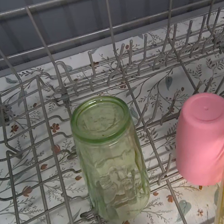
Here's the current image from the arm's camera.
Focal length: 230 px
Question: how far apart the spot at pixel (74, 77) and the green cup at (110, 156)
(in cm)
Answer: It's about 29.6 centimetres.

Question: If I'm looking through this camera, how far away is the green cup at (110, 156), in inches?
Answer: It's roughly 8.9 inches from the lens.

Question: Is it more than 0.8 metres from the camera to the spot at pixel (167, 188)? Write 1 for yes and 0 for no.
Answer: 0

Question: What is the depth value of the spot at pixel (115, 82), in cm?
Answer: I'd say 47.5 centimetres.

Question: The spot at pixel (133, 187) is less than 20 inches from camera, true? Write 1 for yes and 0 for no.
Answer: 1

